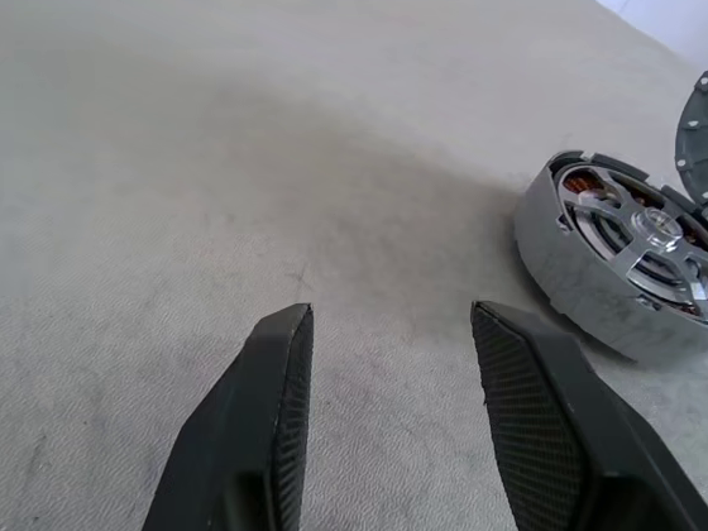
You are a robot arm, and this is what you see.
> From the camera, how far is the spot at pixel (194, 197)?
Maybe 6.8 inches.
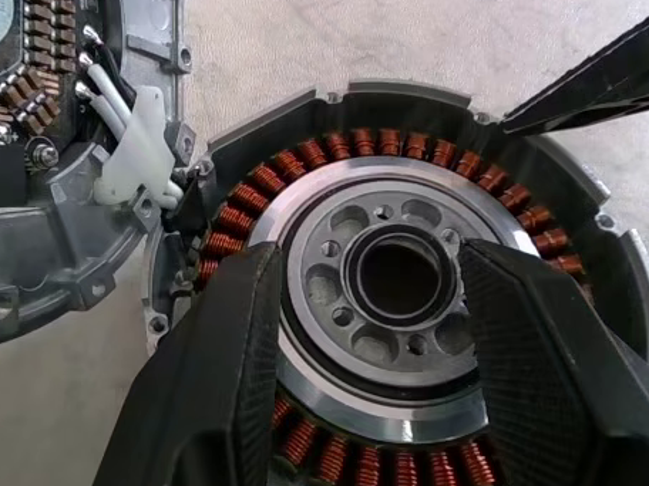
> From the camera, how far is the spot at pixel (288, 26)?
Maybe 8.6 inches.
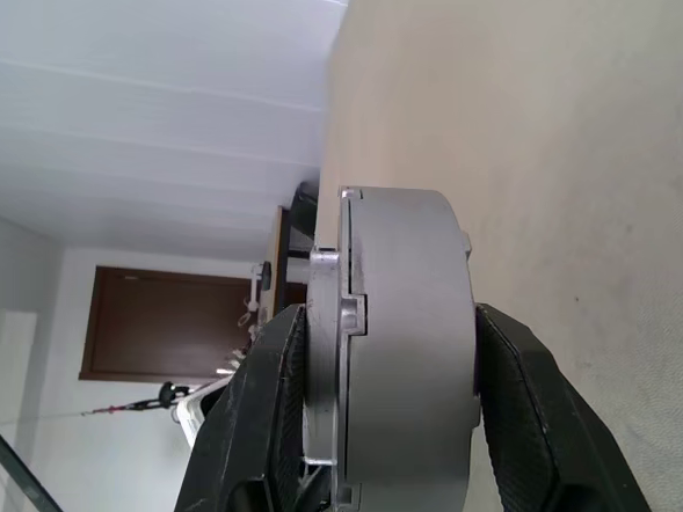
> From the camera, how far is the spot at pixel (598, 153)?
Maybe 6.7 inches.
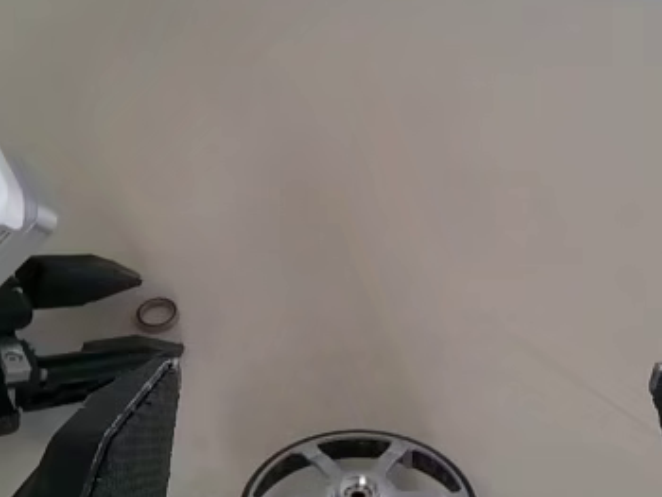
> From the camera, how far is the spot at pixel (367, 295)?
Maybe 14.2 inches.
